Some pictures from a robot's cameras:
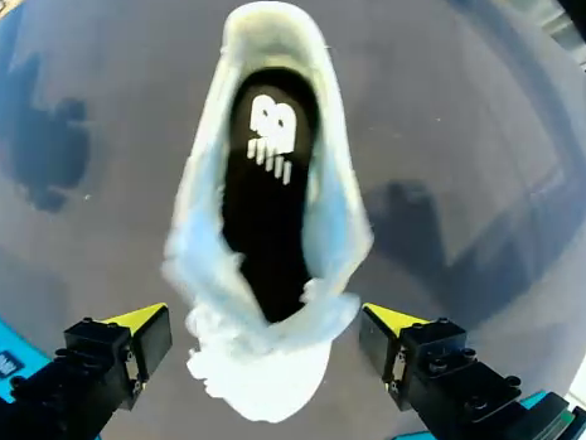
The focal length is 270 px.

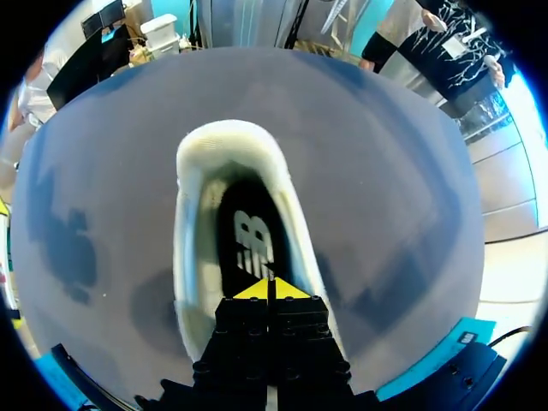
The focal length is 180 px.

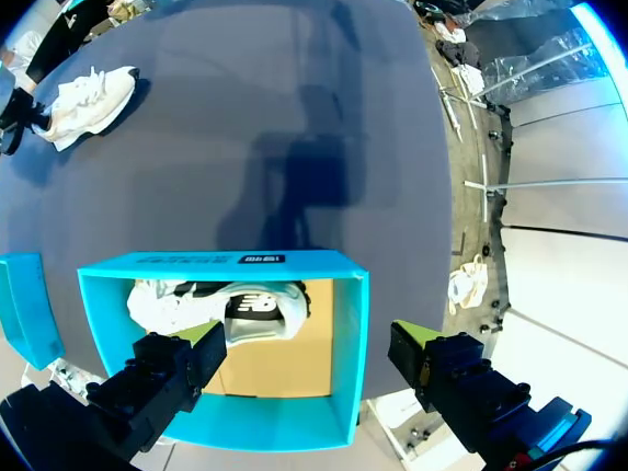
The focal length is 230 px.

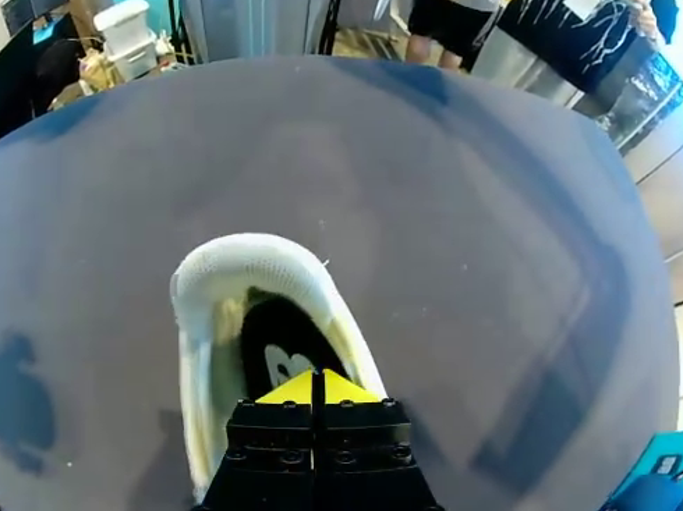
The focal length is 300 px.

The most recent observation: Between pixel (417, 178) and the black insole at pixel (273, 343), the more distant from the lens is pixel (417, 178).
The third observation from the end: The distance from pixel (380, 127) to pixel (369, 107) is 0.04 m.
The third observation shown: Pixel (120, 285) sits 0.28 m from the camera.
